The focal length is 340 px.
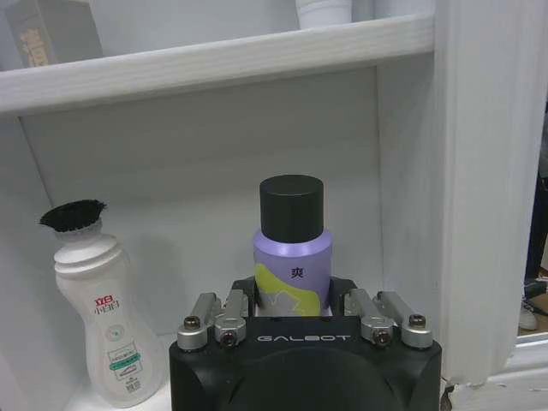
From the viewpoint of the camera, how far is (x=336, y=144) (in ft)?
0.867

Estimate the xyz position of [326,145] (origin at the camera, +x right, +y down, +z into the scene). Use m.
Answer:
(0.040, -0.050, 0.264)

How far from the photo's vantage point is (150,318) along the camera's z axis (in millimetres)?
298

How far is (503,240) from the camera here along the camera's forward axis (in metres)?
0.169

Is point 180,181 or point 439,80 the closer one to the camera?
point 439,80

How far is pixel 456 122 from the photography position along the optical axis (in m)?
0.151

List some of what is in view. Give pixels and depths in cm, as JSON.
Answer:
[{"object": "black round cap", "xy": [292, 211], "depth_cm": 17.1}]

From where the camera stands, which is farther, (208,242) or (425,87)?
(208,242)

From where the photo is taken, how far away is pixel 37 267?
0.238m

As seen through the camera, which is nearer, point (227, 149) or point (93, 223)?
point (93, 223)

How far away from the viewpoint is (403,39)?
15.6 cm

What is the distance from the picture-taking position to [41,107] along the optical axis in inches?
6.29

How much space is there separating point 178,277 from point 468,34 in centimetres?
26.3

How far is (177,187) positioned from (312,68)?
6.07 inches

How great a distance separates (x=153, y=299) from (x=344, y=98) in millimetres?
232

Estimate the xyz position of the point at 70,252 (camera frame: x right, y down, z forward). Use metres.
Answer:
(-0.125, 0.026, 0.203)

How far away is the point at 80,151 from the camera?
253 millimetres

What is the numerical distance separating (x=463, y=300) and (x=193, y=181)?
0.203 meters
